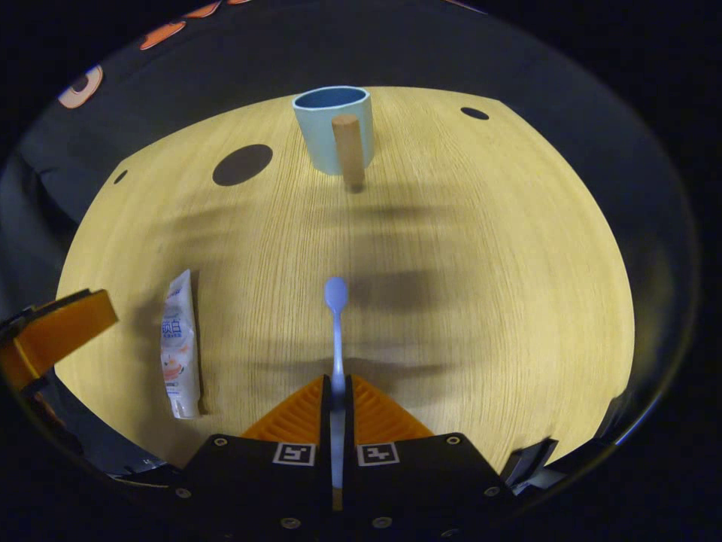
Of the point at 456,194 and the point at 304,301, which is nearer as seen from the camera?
the point at 304,301

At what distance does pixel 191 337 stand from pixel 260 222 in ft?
0.487

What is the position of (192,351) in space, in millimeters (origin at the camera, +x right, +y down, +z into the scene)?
(-145, 80, 162)

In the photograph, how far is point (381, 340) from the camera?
18.0cm

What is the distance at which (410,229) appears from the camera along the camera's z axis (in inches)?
8.64

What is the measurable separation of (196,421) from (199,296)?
14.8cm

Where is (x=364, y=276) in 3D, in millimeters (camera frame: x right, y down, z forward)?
(3, 5, 203)

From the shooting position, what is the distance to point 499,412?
0.477 ft

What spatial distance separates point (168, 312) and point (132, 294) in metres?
0.127

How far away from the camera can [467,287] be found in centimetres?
19.3

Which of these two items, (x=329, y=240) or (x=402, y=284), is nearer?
(x=402, y=284)

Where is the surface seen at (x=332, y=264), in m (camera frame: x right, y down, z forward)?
(-0.024, -0.006, 0.209)

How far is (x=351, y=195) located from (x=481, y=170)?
0.171 m

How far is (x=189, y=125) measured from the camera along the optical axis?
0.387 meters

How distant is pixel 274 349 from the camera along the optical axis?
0.590ft

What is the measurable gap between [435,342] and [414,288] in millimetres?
53

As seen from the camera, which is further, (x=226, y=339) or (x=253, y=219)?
(x=253, y=219)

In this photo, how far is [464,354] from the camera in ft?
0.559

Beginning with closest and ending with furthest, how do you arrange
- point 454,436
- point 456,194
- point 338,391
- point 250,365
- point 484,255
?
1. point 454,436
2. point 338,391
3. point 250,365
4. point 484,255
5. point 456,194

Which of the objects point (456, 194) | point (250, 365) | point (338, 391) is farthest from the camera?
point (456, 194)

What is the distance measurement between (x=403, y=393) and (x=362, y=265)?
12.4cm

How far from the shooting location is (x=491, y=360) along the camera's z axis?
166 mm

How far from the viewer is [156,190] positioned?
0.284 m
